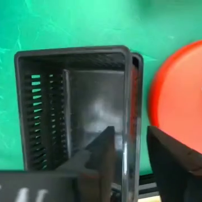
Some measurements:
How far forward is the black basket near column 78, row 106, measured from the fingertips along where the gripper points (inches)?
In the pointing direction, the distance still to close between the jaws and the black basket near column 78, row 106 is 4.3 inches.
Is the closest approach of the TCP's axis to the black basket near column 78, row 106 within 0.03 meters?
no
